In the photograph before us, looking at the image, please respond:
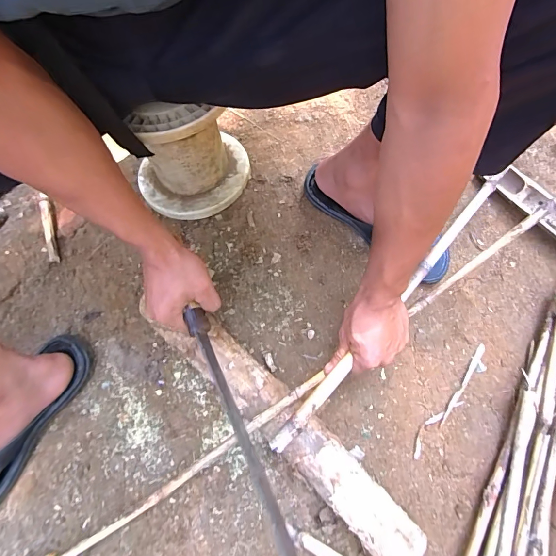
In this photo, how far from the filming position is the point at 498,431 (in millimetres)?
551

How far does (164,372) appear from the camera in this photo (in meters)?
0.612

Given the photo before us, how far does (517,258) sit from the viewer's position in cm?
62.4

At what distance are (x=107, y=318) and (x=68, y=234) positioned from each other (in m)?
0.181

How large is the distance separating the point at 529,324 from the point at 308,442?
1.334ft

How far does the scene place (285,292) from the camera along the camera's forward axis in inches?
24.62

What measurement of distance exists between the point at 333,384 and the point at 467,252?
36.7 centimetres

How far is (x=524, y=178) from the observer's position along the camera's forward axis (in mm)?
627

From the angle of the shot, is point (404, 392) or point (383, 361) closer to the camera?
point (383, 361)

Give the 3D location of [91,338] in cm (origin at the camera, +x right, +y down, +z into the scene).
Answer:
(-28.8, 8.8, 62.2)

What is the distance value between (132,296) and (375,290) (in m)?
0.408

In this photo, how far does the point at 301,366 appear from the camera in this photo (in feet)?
1.947

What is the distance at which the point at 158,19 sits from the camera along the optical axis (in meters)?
0.326

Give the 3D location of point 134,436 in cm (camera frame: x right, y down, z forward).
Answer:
(-20.2, 22.0, 58.4)

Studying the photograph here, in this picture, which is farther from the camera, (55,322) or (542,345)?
(55,322)

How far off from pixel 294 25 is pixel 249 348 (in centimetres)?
45.6

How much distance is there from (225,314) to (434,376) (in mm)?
349

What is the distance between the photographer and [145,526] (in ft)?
1.798

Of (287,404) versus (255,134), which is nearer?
(287,404)

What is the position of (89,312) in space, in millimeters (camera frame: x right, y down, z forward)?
(-299, 49, 631)

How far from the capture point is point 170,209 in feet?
2.066

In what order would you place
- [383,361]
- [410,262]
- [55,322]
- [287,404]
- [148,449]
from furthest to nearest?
[55,322] → [148,449] → [287,404] → [383,361] → [410,262]

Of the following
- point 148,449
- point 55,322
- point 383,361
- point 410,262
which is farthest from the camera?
point 55,322
